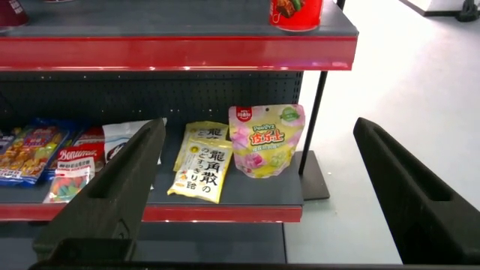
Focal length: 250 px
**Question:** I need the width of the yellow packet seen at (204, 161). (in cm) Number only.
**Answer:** 11.8

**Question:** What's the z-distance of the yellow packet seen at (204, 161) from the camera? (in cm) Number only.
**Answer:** 66.9

